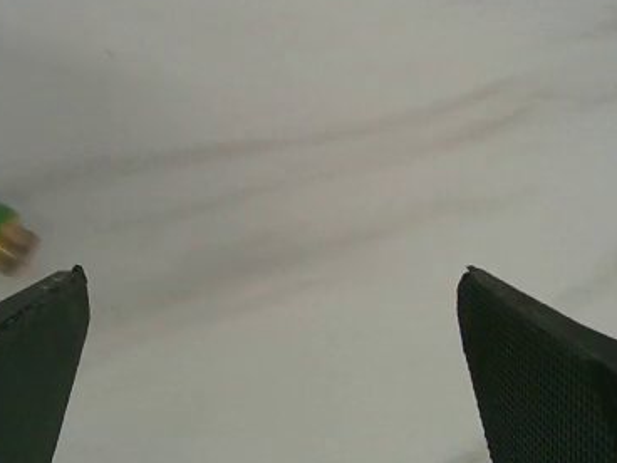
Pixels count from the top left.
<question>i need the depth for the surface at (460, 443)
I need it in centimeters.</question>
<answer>Estimated at 31.2 centimeters.</answer>
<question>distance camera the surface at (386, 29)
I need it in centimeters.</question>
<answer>Roughly 39.4 centimeters from the viewpoint.</answer>
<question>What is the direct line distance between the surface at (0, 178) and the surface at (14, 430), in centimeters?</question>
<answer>Estimated: 19.5 centimeters.</answer>
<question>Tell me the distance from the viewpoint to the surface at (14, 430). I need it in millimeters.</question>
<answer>Its depth is about 109 millimeters.</answer>
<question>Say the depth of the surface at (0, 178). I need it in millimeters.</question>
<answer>Approximately 276 millimeters.</answer>
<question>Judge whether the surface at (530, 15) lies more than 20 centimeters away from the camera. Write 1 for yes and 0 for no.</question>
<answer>1</answer>
